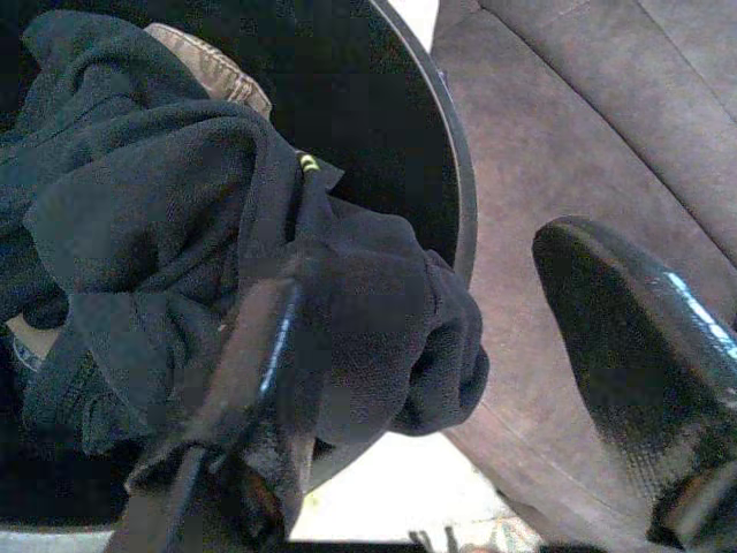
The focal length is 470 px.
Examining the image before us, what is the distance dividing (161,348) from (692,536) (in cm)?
13.2

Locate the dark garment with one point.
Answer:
(232, 207)

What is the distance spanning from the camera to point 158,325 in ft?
0.472

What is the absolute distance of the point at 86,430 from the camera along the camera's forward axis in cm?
16.7

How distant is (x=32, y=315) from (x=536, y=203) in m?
0.557

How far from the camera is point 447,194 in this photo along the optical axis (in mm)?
239

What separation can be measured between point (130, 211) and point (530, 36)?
2.371ft

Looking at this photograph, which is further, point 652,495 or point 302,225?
point 302,225

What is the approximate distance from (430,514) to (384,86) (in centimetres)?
82.2

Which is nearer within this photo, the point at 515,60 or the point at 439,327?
the point at 439,327

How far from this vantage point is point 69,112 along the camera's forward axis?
0.616ft

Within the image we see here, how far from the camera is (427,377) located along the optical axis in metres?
0.140

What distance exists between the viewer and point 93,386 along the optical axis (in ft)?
0.535

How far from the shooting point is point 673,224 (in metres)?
0.718

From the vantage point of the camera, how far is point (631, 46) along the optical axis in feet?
2.137

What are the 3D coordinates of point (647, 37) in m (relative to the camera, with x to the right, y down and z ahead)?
(0.381, -0.317, 0.640)

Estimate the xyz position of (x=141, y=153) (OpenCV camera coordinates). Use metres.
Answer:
(-0.077, -0.038, 0.153)

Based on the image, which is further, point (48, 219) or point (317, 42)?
point (317, 42)
